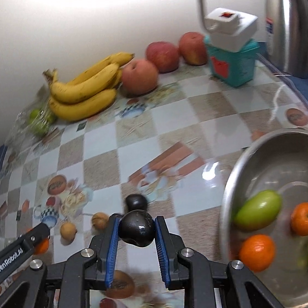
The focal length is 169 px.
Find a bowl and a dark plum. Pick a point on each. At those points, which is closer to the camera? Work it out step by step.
Bowl: at (239, 170), depth ≈ 15.1 cm
Dark plum: at (136, 229), depth ≈ 10.9 cm
Compare the depths: 10.9 < 15.1
Closer: dark plum
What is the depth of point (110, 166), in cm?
25.5
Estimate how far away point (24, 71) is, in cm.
32.6
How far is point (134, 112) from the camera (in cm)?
28.2
